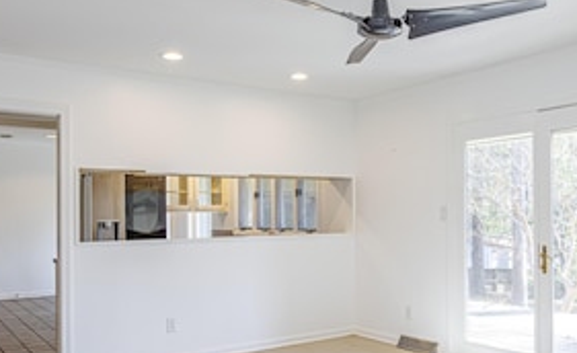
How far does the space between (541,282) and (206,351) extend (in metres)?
2.97

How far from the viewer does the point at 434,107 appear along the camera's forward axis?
18.8 ft

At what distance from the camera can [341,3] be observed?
3.76 m

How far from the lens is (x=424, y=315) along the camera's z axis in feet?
18.6

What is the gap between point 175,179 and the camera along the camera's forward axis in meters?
6.11

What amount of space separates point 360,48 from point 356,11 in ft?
1.76

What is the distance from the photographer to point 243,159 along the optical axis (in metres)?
5.98

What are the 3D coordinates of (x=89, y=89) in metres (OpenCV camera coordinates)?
(-1.58, -0.67, 5.24)

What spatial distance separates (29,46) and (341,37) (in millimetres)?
2211

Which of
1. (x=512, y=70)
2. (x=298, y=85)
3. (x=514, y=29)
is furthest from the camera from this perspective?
(x=298, y=85)

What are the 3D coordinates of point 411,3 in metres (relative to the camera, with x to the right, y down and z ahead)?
(0.73, -1.00, 3.76)

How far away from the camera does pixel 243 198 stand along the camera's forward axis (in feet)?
21.0

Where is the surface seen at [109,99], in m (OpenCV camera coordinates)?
(-1.44, -0.60, 5.32)

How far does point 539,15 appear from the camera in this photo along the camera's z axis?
391 cm

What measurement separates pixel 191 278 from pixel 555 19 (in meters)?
3.58

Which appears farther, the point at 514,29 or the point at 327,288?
the point at 327,288

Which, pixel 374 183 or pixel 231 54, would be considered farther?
pixel 374 183

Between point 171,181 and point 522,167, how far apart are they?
321 cm

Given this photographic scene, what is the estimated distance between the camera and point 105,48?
15.6ft

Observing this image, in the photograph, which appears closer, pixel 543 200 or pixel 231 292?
pixel 543 200

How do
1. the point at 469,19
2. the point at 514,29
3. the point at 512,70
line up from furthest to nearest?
the point at 512,70 → the point at 514,29 → the point at 469,19

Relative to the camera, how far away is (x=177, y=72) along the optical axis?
553 cm

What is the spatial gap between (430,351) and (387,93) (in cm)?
257
